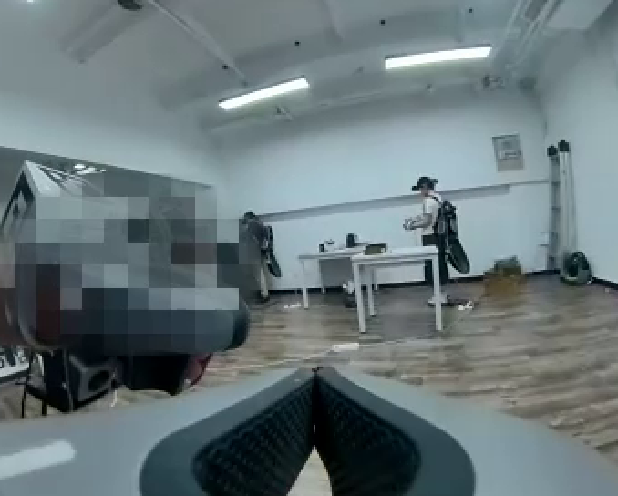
What's the 3D distance the spot at pixel (507, 325) to the spot at pixel (270, 113)? Measure in m. A rough figure will do.
4.3 m.

Between the spot at pixel (507, 325) and the spot at pixel (272, 186), what's closest to the camera?
The spot at pixel (507, 325).

What's the 3D distance the spot at pixel (380, 299) to the spot at pixel (330, 290)? Measure in m. A rough figure will do.
1.1 m.

What depth would a depth sensor at the camera report for the spot at pixel (330, 290)? Measure in m. A rough figure will do.
4.7 m.

